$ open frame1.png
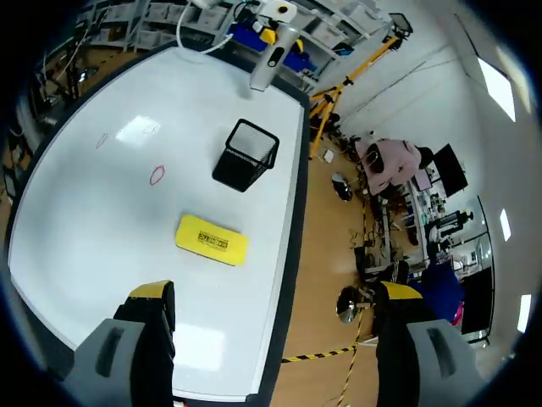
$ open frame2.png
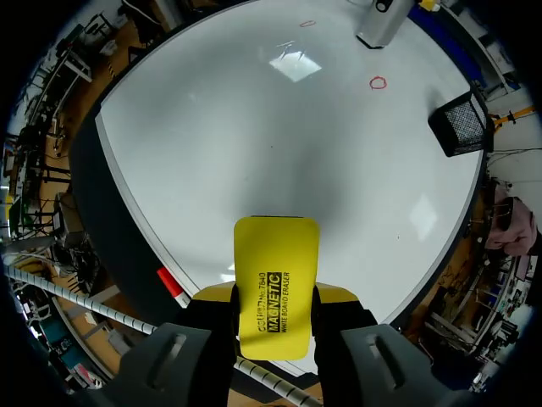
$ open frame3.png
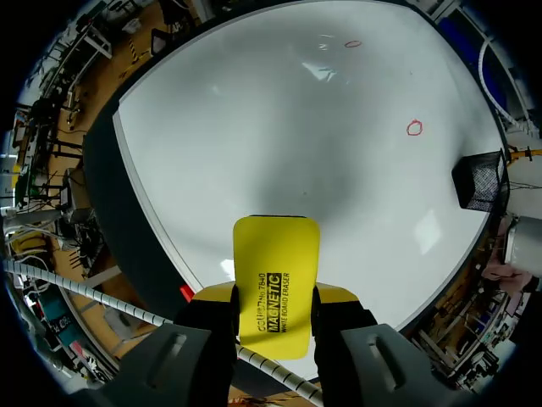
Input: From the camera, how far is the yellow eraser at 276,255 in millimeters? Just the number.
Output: 90
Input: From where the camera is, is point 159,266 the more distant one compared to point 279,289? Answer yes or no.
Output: yes
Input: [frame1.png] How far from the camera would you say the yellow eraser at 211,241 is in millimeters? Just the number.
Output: 245
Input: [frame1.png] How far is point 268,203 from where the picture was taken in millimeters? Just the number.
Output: 356
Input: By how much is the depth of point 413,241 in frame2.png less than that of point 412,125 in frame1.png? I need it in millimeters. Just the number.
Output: 1881
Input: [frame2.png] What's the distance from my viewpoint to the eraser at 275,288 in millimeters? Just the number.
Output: 93
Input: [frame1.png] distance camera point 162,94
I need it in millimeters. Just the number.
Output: 301
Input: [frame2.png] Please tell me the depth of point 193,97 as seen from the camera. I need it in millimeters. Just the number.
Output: 169
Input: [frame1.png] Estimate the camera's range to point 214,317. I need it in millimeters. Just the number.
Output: 226
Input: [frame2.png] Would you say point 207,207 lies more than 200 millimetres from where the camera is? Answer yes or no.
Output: no
